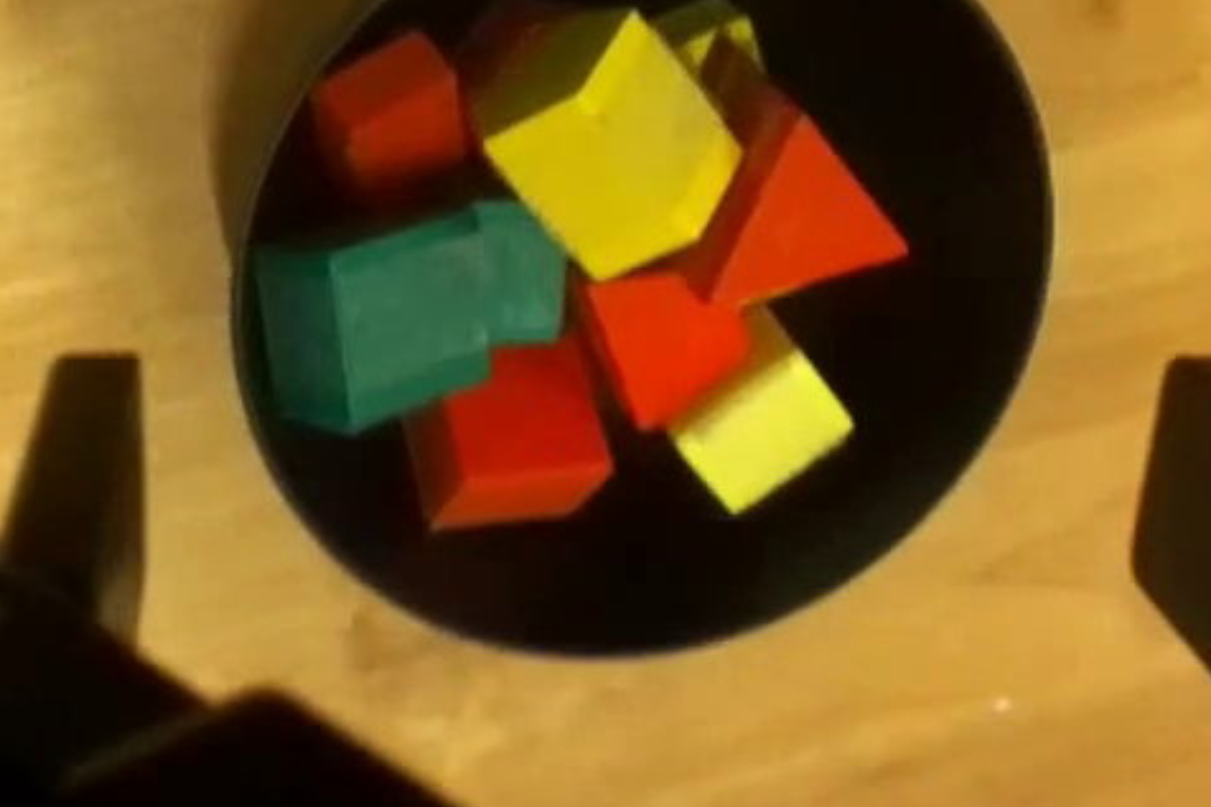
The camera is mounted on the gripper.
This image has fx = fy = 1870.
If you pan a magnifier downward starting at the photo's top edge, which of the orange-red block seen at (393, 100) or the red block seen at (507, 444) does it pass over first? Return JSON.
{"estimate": "the orange-red block"}

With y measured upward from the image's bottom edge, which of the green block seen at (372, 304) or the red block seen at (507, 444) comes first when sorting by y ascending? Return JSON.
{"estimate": "the red block"}

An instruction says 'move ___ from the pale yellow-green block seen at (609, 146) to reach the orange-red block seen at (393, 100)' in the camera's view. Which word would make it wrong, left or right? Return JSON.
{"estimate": "right"}

